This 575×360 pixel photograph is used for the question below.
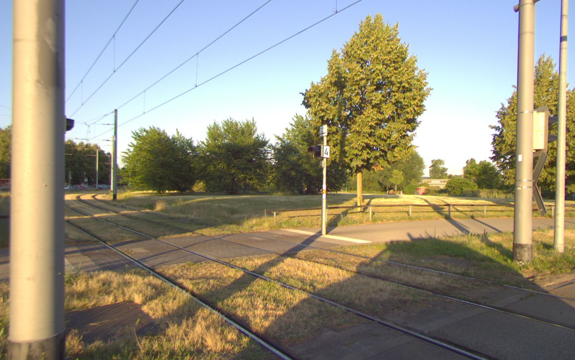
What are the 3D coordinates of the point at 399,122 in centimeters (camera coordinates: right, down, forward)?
(536, -261, 1764)

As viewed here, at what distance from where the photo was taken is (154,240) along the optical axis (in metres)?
10.9

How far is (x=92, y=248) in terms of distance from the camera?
911 centimetres

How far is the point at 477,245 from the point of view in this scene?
9.36m

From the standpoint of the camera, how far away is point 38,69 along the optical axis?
7.99ft

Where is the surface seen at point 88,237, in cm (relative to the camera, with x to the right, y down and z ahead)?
(-594, 164, 1082)

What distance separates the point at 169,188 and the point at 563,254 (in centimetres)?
4918

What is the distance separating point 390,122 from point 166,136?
35.2m

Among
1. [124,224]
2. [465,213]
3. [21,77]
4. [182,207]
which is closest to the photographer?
[21,77]

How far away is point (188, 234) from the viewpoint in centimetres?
1204

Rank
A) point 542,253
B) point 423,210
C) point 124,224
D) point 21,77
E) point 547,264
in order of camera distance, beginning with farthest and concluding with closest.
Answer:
point 423,210 > point 124,224 > point 542,253 > point 547,264 > point 21,77

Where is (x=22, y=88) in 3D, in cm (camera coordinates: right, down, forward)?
(-175, -58, 242)

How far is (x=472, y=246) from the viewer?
9.17 metres

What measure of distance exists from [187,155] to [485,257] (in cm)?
4523

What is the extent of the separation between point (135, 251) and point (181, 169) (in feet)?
127

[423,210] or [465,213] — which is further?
[423,210]

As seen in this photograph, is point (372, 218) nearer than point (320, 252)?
No

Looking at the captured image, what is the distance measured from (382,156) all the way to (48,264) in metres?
15.2

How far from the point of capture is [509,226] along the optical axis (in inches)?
584

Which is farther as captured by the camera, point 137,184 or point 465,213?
point 137,184

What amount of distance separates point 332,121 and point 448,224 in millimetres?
8347

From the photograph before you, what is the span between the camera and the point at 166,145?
1825 inches

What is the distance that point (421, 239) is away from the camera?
11013 mm
